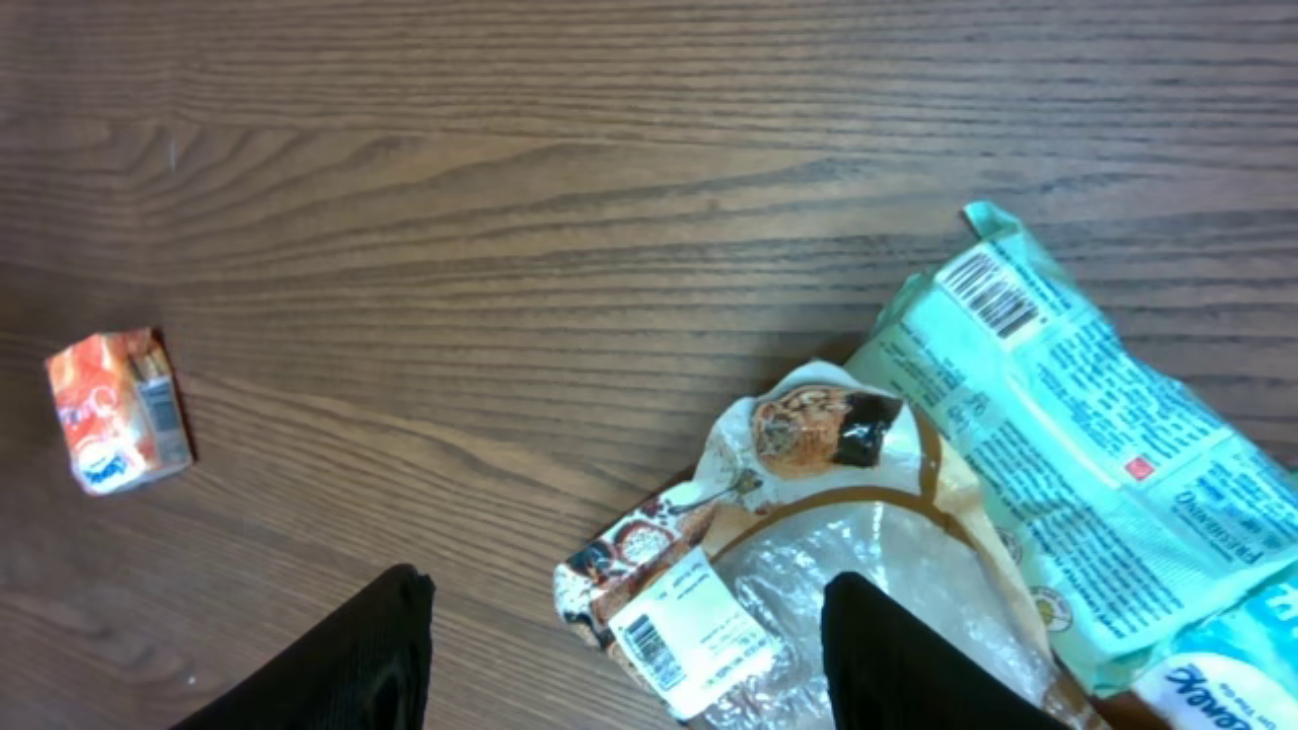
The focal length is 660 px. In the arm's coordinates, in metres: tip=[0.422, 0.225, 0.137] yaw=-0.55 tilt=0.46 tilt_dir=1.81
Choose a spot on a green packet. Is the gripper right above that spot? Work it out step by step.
Green packet: pixel (1142, 505)
Going straight down, the gripper lands at: (763, 445)
Error right in the picture ≈ 0.096 m
Error up in the picture ≈ -0.009 m
Picture right, in the arm's axes = (cos(yaw), sin(yaw)) = (cos(-0.55), sin(-0.55)) = (0.853, -0.523)
Picture up, in the arm's axes = (-sin(yaw), cos(yaw)) = (0.523, 0.853)
Move = error right × picture right + error up × picture up = 0.096 × (0.853, -0.523) + (-0.009) × (0.523, 0.853) = (0.077, -0.058) m
Target = tip + move = (0.422, 0.225) + (0.077, -0.058) = (0.499, 0.167) m
Distance to move = √(0.077² + (-0.058)²) = 0.096 m
Lined up (within 0.02 m)? 0.096 ≥ 0.02, so no
